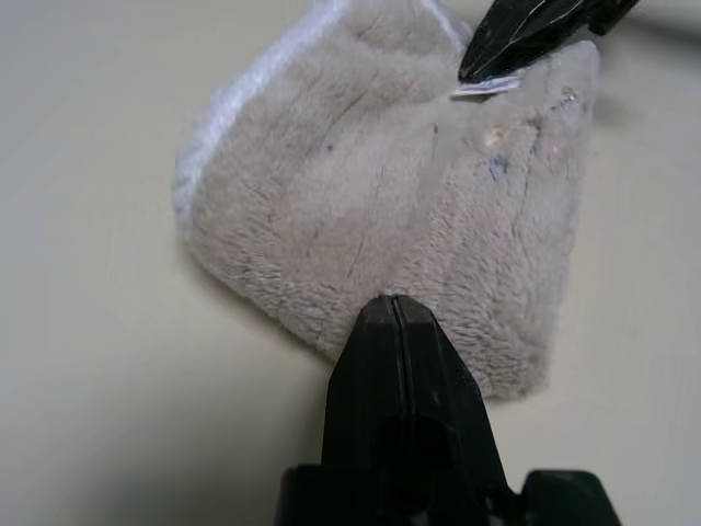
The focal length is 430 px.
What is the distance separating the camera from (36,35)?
23.6 centimetres

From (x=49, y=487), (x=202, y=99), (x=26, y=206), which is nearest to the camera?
(x=49, y=487)

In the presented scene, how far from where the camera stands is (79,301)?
0.456 feet

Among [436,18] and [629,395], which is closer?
[629,395]

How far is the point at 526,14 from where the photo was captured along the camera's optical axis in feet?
0.579

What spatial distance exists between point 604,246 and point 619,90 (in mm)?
118

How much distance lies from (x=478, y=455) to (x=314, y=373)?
51mm

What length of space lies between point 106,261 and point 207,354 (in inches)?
2.19

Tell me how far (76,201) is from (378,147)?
0.417ft

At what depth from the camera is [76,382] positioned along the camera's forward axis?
4.83 inches

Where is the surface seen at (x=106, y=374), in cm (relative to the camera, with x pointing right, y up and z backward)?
(-7.1, -3.0, -12.4)

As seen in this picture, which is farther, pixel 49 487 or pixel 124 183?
pixel 124 183

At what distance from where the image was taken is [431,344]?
12.6 centimetres

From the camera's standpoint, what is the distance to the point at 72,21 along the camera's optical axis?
247 mm

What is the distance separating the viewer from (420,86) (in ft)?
0.719

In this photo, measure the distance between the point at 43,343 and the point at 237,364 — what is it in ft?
0.200

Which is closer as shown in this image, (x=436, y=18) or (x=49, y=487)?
(x=49, y=487)

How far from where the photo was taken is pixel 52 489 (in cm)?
10.7

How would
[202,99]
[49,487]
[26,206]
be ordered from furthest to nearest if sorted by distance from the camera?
[202,99]
[26,206]
[49,487]

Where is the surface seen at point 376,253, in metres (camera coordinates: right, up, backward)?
(0.010, 0.007, -0.175)

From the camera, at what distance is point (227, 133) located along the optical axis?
169mm

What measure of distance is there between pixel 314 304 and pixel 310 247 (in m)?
0.023

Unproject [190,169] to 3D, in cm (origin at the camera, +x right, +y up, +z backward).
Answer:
(-6.3, 4.0, -16.7)
